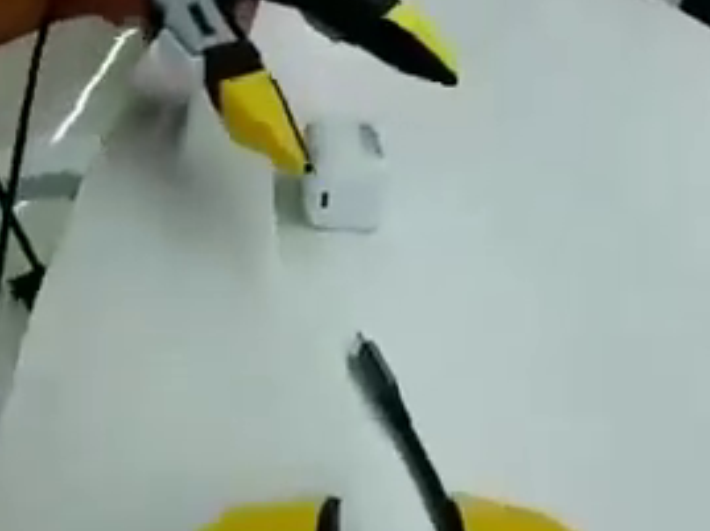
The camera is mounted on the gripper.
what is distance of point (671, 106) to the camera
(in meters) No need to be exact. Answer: Around 0.50 meters.
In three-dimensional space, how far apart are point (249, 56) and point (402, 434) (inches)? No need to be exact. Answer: Straight line: 7 inches.
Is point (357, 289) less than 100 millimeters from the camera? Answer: Nope.
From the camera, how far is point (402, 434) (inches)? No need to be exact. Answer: Close to 7 inches.
